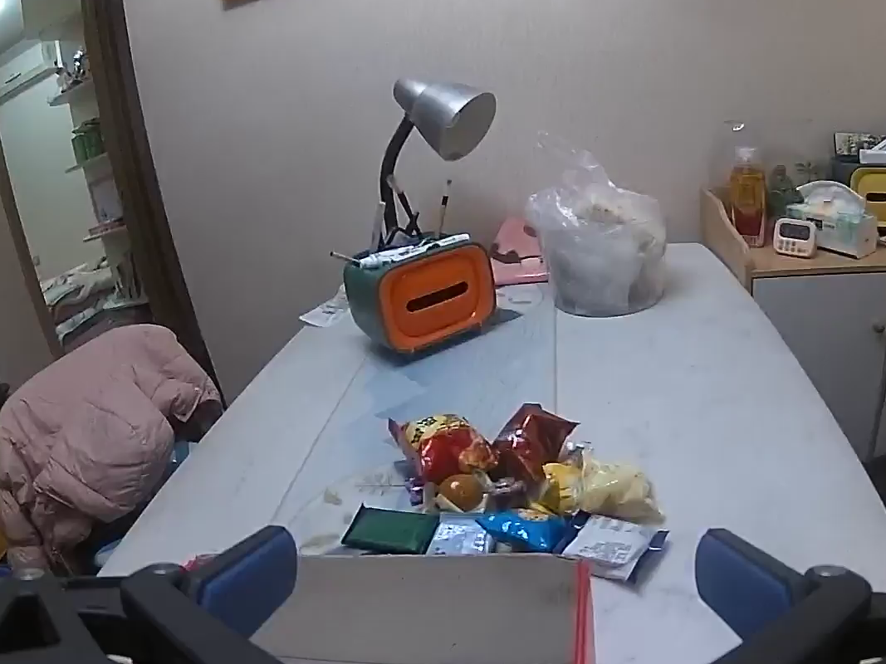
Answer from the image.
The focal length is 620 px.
Question: With the gripper opened to 0.033 metres, will the red-yellow chip bag at (439, 446) fit between the fingers? Write 1 for yes and 0 for no.
Answer: 0

Question: Say how far the pink jacket at (85, 436) is from the red-yellow chip bag at (439, 446). In meters, please.
Answer: Approx. 0.886 metres

